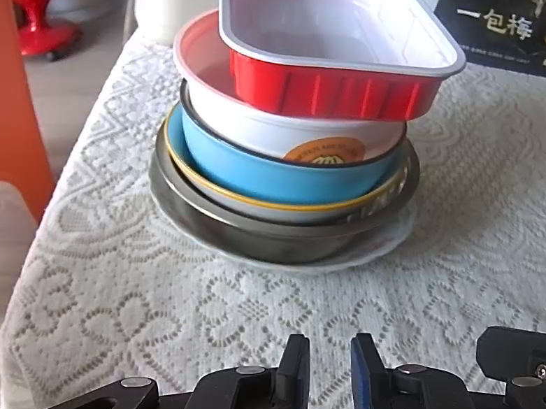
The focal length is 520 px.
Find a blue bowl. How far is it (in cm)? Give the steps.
Location: (256, 176)
Opposite edges: (184, 137), (375, 185)
Span in the image = √((375 - 184)² + (185 - 137)²) = 197 px
Real span ≈ 11.1 cm
Distance from the camera = focal length · real span / span in the image = 520 · 11.1 / 197 = 29.3 cm
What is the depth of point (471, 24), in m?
0.629
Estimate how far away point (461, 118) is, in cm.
53.2
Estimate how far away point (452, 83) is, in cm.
59.5
